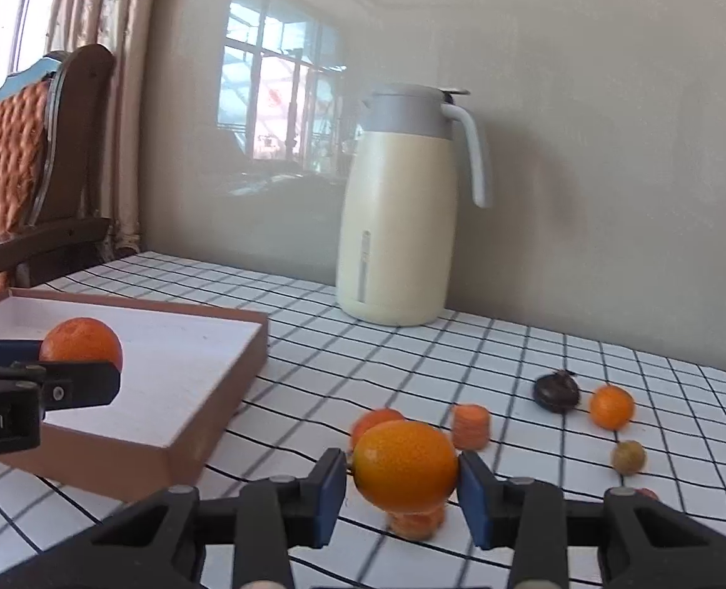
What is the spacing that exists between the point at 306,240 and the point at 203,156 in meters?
0.257

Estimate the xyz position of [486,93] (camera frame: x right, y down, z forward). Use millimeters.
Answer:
(156, -270, 563)

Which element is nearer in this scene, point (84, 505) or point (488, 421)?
point (84, 505)

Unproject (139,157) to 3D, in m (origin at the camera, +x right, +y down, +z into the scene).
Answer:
(-0.444, -0.281, 0.825)

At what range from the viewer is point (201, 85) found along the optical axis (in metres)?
0.736

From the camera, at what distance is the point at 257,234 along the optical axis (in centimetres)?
75.2

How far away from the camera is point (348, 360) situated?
17.44 inches

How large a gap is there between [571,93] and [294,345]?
0.459m

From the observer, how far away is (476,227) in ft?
1.996

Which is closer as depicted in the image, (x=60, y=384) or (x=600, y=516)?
(x=600, y=516)

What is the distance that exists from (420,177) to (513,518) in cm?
44.4

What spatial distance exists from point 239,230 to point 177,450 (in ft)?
1.906

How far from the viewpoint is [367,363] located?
0.441 meters

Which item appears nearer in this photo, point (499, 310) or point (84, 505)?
point (84, 505)

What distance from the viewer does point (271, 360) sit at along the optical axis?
0.432m

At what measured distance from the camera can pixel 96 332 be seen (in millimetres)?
187

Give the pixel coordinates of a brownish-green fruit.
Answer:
[628, 457]

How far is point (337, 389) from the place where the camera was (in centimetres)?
38.9
